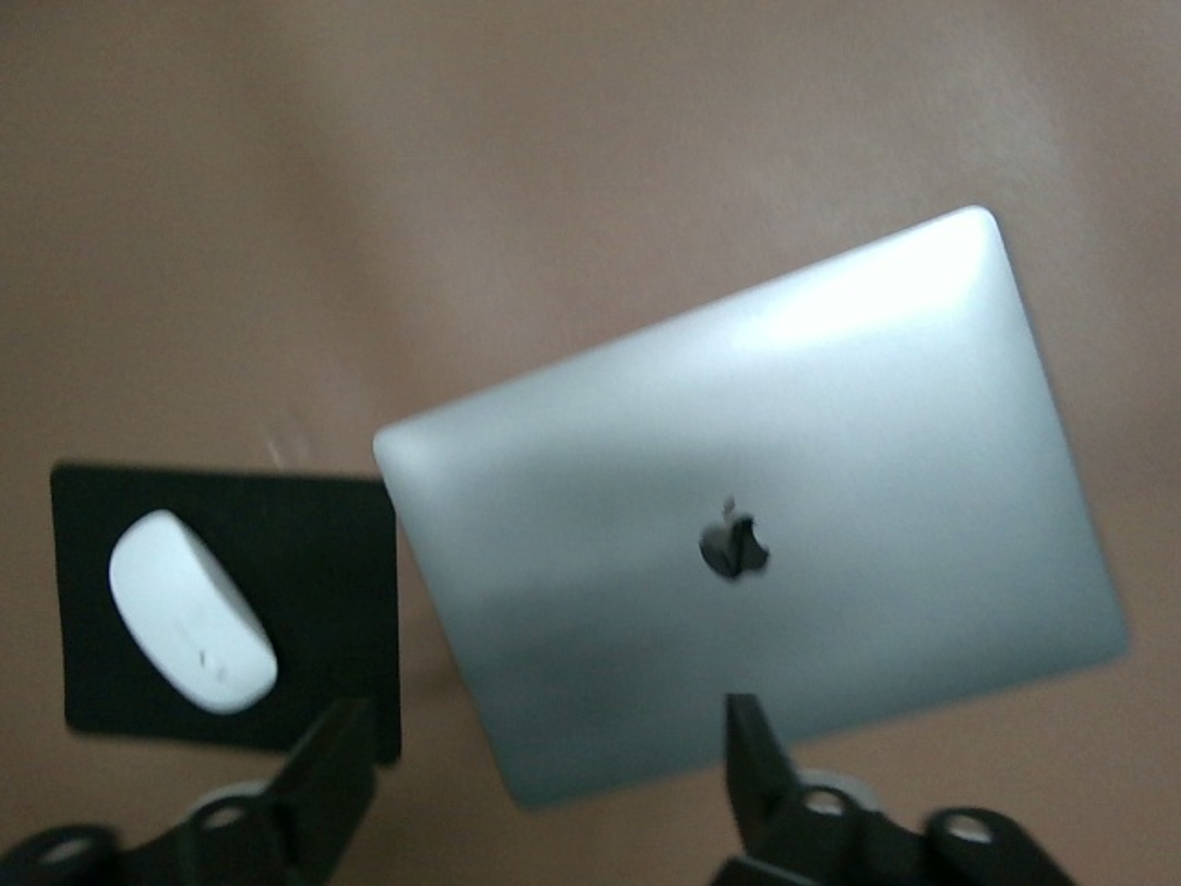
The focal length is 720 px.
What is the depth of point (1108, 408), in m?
0.31
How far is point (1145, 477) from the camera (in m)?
0.31
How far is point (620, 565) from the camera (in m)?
0.35
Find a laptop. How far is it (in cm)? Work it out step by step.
Location: (801, 497)
Edges: (446, 630), (1060, 425)
Size in pixels = sqrt((1060 - 446)^2 + (630 - 425)^2) = 647 px
Physical size: about 30.2 cm
Depth = focal length * physical size / size in pixels = 720 * 30.2 / 647 = 33.6 cm
